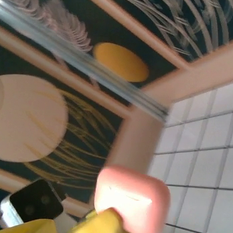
Operator: Does the hand's line of travel pass the case at column 131, row 201 at a distance of 2.4 centimetres or less? Return a boolean.
Robot: False
Operator: What's the remaining forward stroke to the case at column 131, row 201? (Unit: cm)
Robot: 7.4 centimetres
